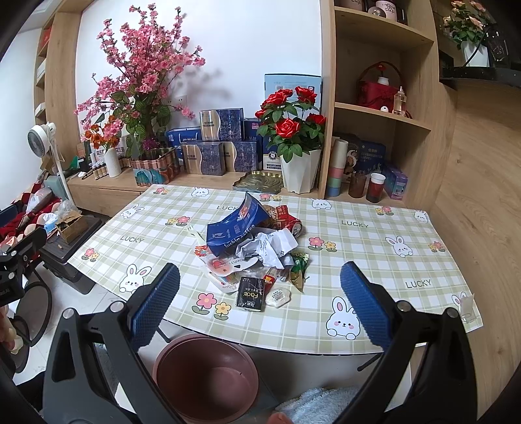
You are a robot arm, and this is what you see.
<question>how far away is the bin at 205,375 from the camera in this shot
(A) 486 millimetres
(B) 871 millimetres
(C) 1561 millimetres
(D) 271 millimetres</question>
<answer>A</answer>
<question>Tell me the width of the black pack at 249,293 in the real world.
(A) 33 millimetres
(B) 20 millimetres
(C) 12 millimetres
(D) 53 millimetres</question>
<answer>D</answer>
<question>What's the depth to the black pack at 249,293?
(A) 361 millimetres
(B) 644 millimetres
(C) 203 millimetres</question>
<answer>A</answer>
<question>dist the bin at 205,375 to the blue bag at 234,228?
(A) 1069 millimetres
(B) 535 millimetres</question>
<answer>B</answer>
